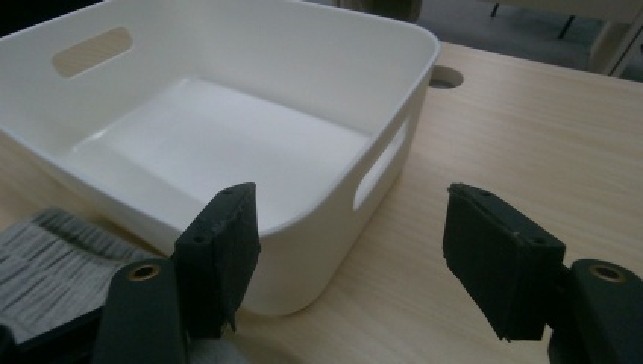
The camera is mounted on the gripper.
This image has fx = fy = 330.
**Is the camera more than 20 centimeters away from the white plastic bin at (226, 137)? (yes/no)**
yes

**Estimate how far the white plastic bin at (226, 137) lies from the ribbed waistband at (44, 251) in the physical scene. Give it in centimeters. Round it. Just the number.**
15

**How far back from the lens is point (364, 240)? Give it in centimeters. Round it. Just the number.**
22

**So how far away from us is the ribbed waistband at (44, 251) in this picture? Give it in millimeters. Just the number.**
183

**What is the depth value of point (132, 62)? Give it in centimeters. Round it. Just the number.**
31

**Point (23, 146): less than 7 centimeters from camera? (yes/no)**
no

